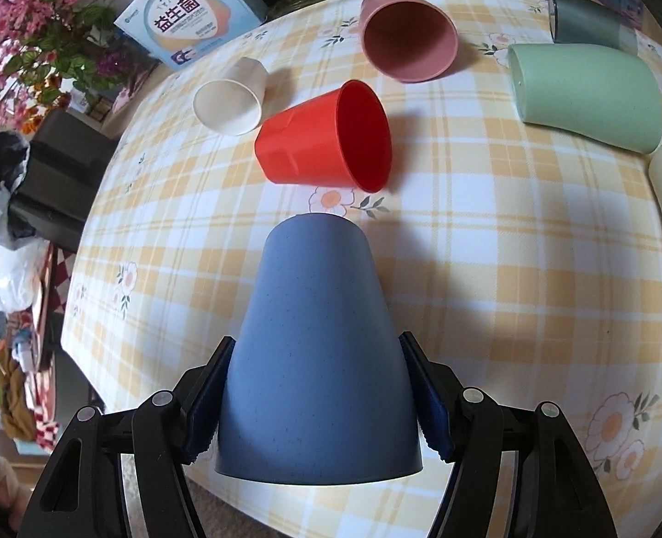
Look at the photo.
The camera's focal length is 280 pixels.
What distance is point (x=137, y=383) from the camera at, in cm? 20.9
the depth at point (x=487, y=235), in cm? 13.5
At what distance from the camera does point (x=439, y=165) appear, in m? 0.156
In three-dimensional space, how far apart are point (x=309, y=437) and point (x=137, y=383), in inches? 9.5
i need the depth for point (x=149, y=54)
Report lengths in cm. 57.5
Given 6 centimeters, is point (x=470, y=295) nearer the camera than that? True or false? False
